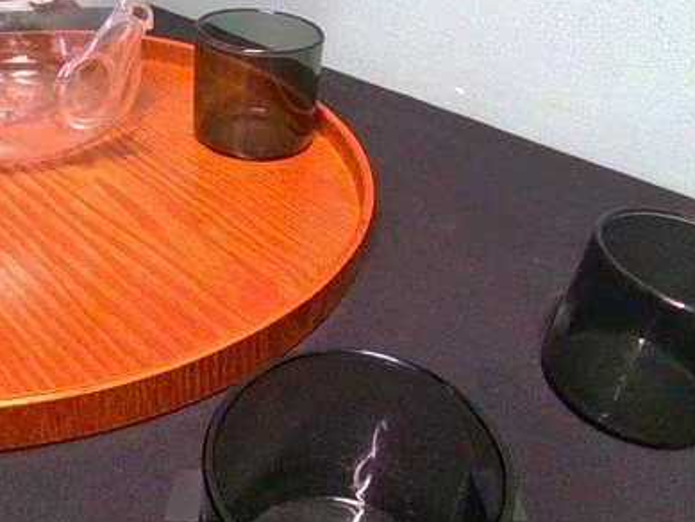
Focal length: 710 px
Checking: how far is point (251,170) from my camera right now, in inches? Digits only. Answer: 14.2
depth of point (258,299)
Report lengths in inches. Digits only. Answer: 10.8
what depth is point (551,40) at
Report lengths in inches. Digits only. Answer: 17.1
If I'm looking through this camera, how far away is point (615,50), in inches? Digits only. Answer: 16.4
